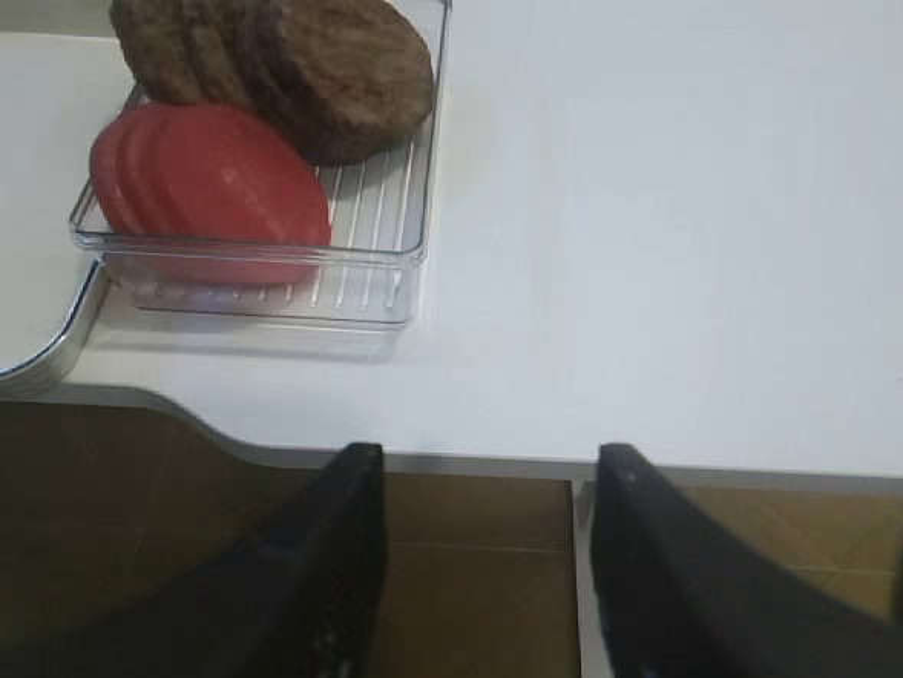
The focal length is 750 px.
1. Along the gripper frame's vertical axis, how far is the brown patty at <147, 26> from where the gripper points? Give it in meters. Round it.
0.08 meters up
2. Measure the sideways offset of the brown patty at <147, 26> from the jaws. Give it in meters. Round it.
0.15 meters left
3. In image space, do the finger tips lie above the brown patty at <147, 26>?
no
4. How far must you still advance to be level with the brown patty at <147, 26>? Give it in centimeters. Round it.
26 centimeters
